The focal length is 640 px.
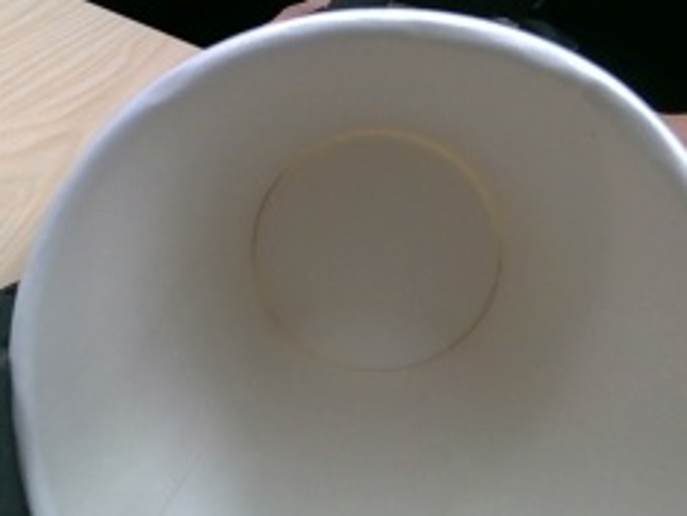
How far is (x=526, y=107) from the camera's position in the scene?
0.078 metres

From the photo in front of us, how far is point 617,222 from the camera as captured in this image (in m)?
0.083

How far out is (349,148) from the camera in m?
0.119

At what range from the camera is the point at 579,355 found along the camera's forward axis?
0.313ft

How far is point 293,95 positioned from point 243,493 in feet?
0.202

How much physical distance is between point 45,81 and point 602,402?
383 millimetres

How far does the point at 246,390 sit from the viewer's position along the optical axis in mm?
122

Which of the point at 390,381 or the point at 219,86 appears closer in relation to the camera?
the point at 219,86

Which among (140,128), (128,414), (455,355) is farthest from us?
(455,355)

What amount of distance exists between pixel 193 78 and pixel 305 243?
0.070 meters

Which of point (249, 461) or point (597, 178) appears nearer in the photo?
point (597, 178)

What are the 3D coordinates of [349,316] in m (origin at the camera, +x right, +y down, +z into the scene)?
(0.001, 0.013, 0.139)

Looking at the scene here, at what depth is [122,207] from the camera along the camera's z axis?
0.076 m

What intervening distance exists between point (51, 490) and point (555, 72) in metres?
0.074

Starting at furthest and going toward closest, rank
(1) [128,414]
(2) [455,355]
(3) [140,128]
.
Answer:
1. (2) [455,355]
2. (1) [128,414]
3. (3) [140,128]

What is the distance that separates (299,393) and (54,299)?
0.069m

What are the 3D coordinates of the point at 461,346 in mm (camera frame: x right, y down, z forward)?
(24, 18, 135)

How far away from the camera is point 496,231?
0.124 metres

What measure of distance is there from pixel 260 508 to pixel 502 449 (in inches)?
1.54

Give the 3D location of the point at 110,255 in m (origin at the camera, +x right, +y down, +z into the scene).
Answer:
(-0.030, 0.000, 0.079)

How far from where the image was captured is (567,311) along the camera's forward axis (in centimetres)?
9.8

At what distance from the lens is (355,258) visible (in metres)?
0.133

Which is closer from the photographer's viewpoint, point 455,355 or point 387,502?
point 387,502
